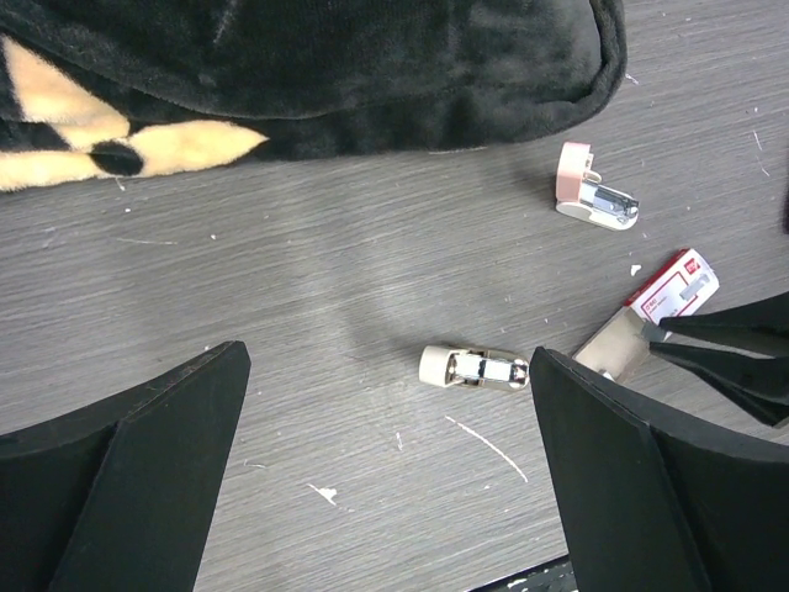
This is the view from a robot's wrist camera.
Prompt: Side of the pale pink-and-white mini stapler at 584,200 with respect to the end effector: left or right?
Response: Right

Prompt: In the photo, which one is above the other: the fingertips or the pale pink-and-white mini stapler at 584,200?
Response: The pale pink-and-white mini stapler at 584,200

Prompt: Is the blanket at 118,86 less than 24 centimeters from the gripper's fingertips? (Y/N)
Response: Y

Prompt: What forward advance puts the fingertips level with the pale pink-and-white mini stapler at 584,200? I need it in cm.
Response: Around 18.7 centimeters

